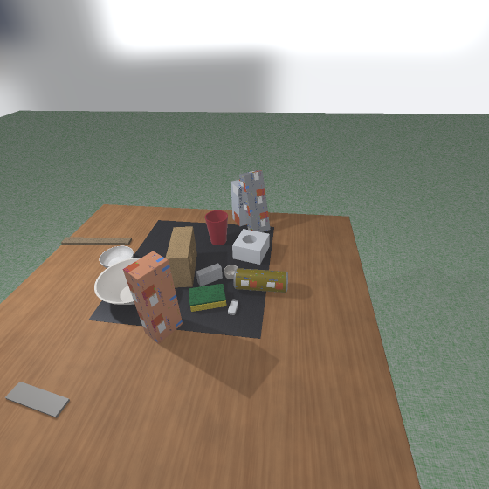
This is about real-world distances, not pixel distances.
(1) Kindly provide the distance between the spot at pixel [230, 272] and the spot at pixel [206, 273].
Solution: 0.077 m
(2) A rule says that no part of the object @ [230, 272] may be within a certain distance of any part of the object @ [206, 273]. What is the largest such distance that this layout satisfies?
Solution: 0.007 m
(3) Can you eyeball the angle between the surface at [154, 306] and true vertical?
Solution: 0°
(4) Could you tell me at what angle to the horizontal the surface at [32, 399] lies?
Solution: 0°
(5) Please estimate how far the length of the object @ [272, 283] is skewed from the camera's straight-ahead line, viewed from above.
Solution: 82°
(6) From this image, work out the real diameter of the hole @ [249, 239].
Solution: 0.042 m
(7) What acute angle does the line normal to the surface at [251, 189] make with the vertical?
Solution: 73°
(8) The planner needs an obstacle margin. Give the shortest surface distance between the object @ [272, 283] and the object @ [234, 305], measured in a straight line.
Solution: 0.029 m
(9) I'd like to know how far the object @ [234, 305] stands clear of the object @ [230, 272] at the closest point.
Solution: 0.075 m
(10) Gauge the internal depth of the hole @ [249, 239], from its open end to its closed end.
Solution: 0.027 m
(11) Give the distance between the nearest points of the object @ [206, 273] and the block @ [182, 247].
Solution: 0.012 m
